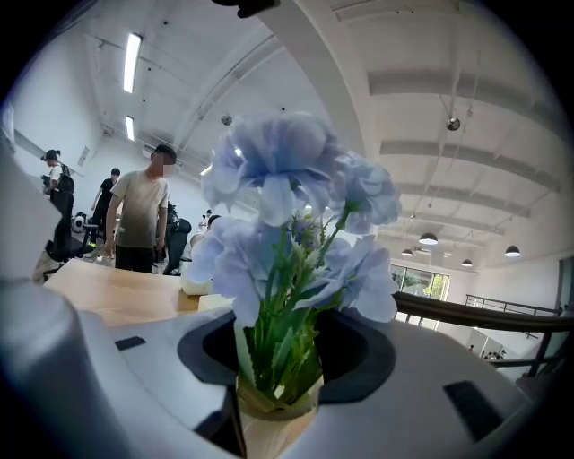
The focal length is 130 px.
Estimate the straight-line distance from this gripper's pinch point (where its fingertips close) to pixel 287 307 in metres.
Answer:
0.039

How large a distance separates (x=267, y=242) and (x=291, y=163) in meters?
0.040

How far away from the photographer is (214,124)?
2709 mm

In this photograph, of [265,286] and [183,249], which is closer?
[265,286]

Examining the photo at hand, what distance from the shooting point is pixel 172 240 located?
132.8 cm

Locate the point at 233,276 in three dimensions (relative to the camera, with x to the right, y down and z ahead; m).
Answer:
(-0.026, 0.021, 0.066)

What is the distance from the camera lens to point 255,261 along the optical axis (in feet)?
0.228

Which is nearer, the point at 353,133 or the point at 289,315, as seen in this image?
the point at 289,315

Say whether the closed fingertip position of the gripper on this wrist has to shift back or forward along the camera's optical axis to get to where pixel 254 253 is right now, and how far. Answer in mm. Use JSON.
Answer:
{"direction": "back", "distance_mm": 37}

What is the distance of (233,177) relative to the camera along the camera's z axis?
0.190 ft

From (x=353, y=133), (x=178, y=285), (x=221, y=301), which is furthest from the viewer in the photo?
(x=353, y=133)

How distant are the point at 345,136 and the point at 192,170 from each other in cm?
552.6

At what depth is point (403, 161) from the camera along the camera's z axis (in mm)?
2417

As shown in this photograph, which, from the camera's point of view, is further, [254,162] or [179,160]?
[179,160]

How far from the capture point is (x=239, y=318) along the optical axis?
0.213 ft

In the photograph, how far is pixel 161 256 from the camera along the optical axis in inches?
71.15

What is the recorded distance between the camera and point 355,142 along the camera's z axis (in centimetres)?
102.3

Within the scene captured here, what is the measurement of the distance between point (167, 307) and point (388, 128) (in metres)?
3.726

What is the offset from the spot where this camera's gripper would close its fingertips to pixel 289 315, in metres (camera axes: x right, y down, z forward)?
(0.010, -0.008, -0.037)

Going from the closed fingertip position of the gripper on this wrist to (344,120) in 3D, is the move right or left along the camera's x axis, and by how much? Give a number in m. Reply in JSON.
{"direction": "right", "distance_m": 0.490}

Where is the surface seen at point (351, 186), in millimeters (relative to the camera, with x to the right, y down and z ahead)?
(37, -27, 68)

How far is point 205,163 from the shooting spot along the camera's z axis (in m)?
4.638

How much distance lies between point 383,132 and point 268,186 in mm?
3455

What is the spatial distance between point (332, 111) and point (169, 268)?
2.244 m

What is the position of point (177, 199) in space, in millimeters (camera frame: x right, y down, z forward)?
(-3956, -1330, 4192)

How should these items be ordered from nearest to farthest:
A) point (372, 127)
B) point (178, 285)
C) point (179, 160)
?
point (178, 285) < point (372, 127) < point (179, 160)

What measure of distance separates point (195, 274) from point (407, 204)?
18.309ft
